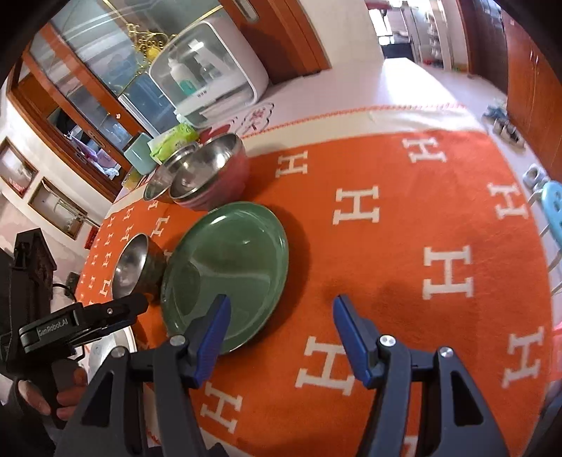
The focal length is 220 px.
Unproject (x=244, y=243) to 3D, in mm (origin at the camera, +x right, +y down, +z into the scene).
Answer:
(-39, 2, 226)

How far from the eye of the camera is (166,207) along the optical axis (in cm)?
38.2

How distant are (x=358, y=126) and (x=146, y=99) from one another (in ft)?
2.652

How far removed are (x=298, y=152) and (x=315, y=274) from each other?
0.596ft

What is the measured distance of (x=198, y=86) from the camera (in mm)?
444

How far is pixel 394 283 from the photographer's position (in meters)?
0.149

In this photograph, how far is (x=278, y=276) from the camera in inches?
7.07

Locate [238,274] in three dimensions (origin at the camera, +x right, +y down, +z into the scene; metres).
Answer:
(-0.044, 0.033, 0.213)

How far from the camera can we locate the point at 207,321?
89mm

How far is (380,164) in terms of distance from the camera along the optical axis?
20.9cm

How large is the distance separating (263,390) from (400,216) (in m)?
0.194

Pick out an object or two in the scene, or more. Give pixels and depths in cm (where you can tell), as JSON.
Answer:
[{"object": "green plate", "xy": [228, 270], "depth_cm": 22.1}, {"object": "steel bowl", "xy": [133, 264], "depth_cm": 27.1}, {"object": "pink bowl", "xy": [224, 183], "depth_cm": 23.3}, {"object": "mint cup", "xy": [137, 154], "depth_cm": 52.6}, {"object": "blue stool", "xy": [551, 207]}, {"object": "white lidded cabinet", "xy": [207, 81], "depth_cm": 41.7}]

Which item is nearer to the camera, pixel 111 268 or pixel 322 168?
pixel 322 168

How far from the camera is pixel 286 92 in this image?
0.441m

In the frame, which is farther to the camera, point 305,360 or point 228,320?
point 305,360

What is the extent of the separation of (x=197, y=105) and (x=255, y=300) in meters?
0.538

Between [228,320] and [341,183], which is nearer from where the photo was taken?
[228,320]

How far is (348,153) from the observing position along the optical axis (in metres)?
0.239
